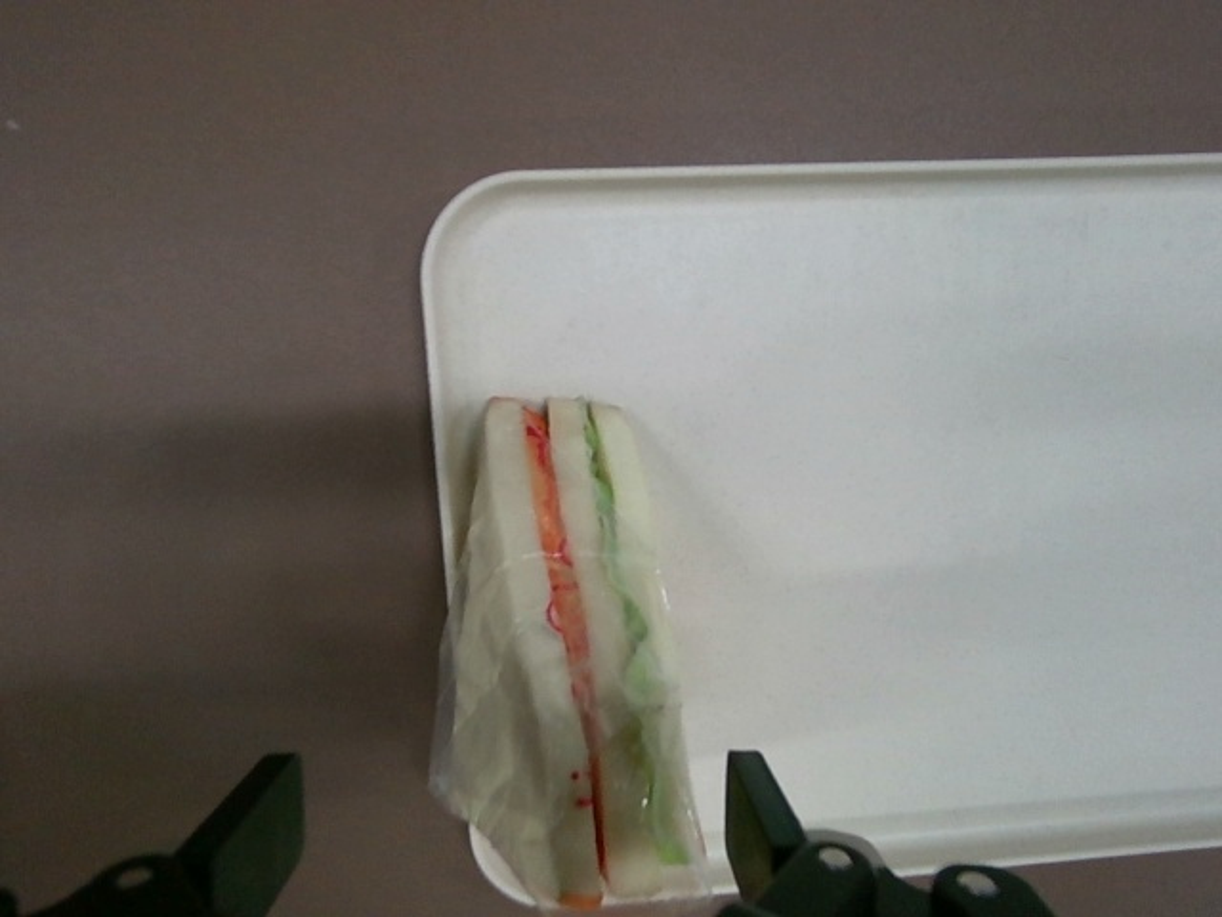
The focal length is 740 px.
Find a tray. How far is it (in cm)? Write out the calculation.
Position in the image: (919, 390)
Opposite edges: (820, 167), (836, 828)
Apparent size = sqrt((836 - 820)^2 + (828 - 167)^2) = 661 px
True size: about 25.1 cm
Distance from the camera = focal length * true size / apparent size = 740 * 25.1 / 661 = 28.1 cm
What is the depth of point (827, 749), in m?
0.29
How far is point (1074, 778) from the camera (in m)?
0.30
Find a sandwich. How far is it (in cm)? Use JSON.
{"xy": [566, 759], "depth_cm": 18.3}
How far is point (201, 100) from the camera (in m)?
0.24
